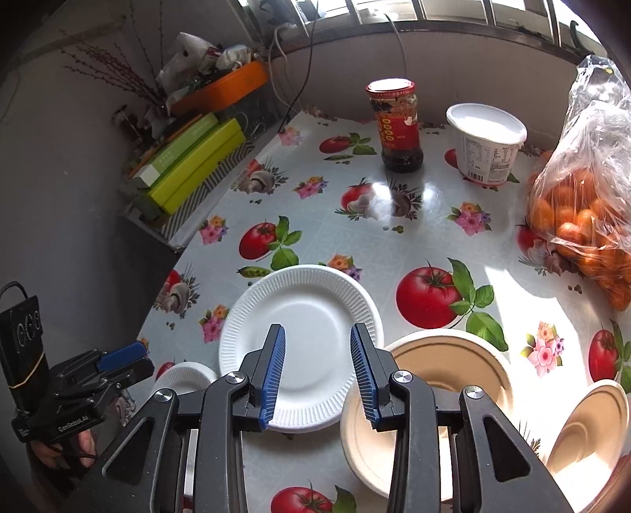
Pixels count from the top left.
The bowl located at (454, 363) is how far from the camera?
15.2cm.
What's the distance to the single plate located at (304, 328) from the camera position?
25.0cm.
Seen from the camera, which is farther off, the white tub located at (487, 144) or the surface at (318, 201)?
The surface at (318, 201).
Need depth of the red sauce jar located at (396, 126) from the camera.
26.7cm.
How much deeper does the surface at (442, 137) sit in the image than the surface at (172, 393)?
28.8cm.
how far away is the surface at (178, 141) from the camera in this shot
43.6cm.
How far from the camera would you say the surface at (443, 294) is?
21.9cm.
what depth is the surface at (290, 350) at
24.0cm.
